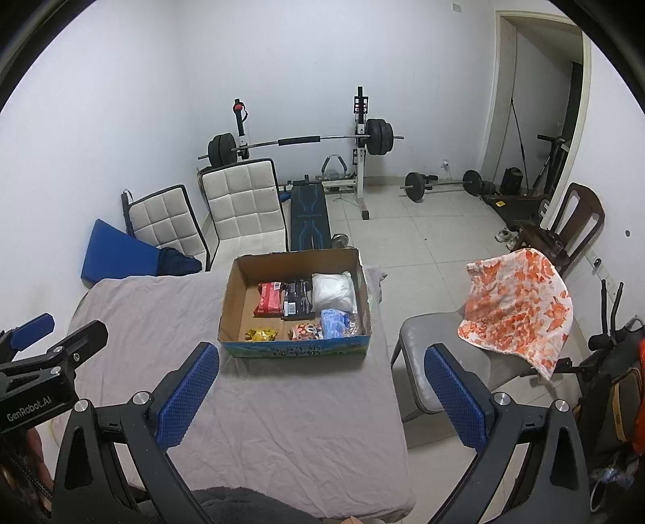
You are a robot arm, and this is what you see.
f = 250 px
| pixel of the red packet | (269,298) |
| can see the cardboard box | Yes. |
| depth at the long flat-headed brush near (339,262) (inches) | No long flat-headed brush in this image. |
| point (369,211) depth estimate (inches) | 85 |
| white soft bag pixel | (333,292) |
